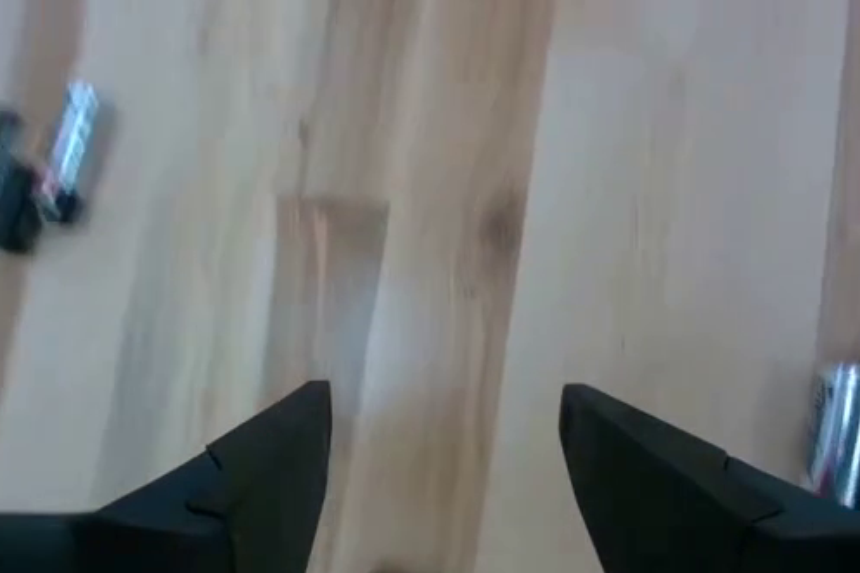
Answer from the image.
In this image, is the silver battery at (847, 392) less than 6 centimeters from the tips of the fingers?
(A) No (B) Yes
A
